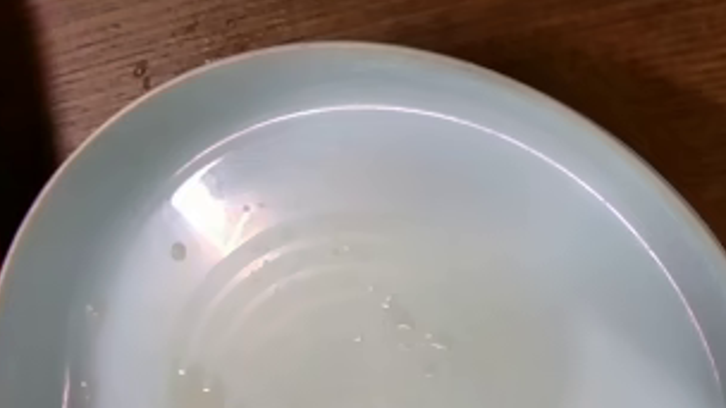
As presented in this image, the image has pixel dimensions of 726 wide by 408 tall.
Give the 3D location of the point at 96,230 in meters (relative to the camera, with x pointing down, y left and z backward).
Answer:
(0.006, 0.062, -0.191)

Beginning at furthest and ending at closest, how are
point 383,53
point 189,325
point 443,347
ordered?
1. point 189,325
2. point 443,347
3. point 383,53

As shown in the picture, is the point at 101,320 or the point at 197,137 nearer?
the point at 197,137

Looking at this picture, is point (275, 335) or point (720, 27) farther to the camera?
point (275, 335)

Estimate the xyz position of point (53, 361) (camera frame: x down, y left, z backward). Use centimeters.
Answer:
(4.0, 7.6, -20.6)

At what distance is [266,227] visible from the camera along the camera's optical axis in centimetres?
18.7

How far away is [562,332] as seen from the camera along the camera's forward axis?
166mm

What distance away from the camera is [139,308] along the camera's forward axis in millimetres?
202

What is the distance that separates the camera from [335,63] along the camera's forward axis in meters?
0.16

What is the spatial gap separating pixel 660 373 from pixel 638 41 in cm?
7.1

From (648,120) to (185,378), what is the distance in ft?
0.42

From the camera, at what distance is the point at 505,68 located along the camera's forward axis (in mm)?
171

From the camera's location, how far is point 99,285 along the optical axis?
20.1cm

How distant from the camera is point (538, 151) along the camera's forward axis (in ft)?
0.51

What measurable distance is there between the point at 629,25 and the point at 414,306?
0.258 ft

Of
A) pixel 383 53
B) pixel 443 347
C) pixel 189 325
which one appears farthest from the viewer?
pixel 189 325

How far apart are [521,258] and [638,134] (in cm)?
3.7

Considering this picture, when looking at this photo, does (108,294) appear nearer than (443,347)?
No

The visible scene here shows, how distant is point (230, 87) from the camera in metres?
0.17

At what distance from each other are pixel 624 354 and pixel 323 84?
0.09m

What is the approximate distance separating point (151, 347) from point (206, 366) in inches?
0.61

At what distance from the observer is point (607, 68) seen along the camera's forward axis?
0.534ft

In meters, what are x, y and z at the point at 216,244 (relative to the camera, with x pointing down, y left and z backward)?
(0.010, 0.034, -0.192)
